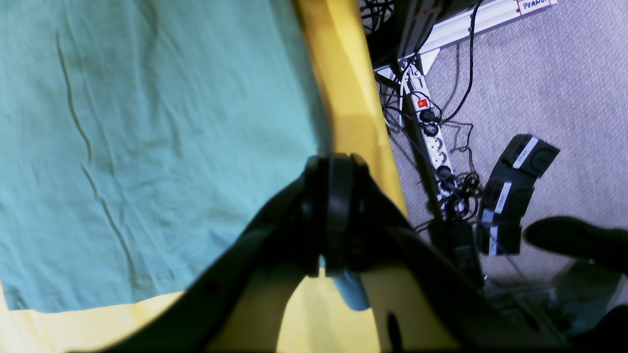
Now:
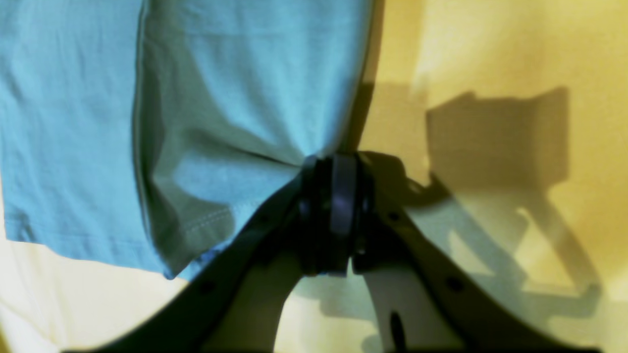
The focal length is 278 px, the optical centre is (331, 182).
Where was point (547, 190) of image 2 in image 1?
hidden
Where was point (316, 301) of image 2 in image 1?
hidden
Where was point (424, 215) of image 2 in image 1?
hidden
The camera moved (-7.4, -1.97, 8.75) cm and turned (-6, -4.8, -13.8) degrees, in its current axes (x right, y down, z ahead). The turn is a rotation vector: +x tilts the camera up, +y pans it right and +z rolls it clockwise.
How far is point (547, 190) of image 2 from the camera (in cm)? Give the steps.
In image 1: hidden, so can't triangulate
Depth ~ 10.2 cm
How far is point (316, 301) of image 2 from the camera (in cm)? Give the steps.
In image 1: hidden, so can't triangulate
Depth ~ 15.5 cm
